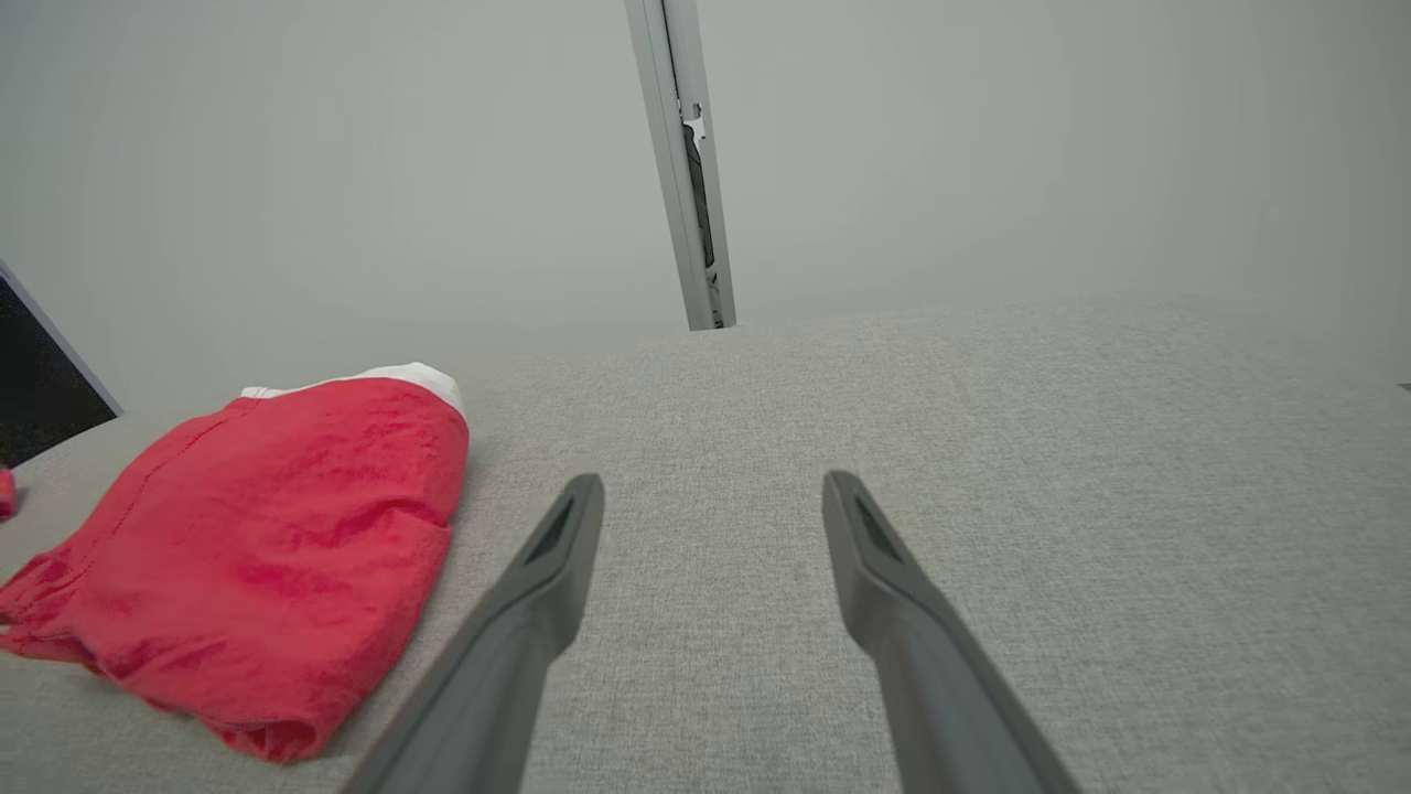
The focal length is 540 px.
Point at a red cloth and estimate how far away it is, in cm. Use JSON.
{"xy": [233, 588], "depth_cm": 19.2}
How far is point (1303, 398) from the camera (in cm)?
25.5
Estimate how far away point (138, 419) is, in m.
0.483
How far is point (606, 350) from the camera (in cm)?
43.1
